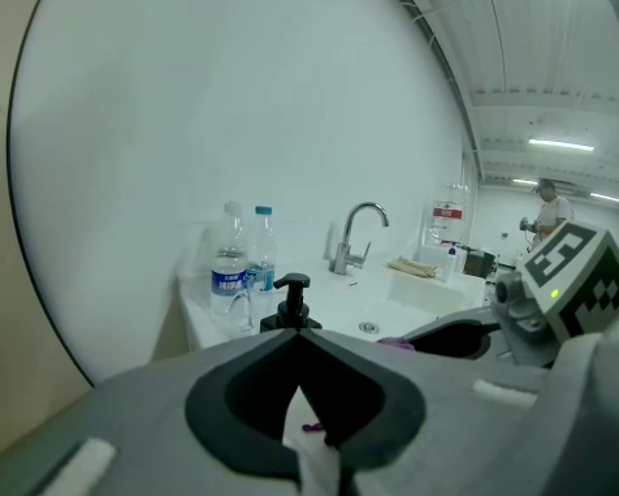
> How much distance lies between point (133, 211) and the black pump soap dispenser @ (290, 303), point to point? Give it in inches. Leave out the unit.
14.1
> Does the gap between the lens and the black pump soap dispenser @ (290, 303) exceed 4.7 in? Answer yes or no.
yes
> Please tell me whether point (168, 231) or point (133, 211) is farther from the camera.
point (168, 231)
> What depth would a depth sensor at the camera report for point (367, 139)? Give it in inches. Leave out the unit.
29.3
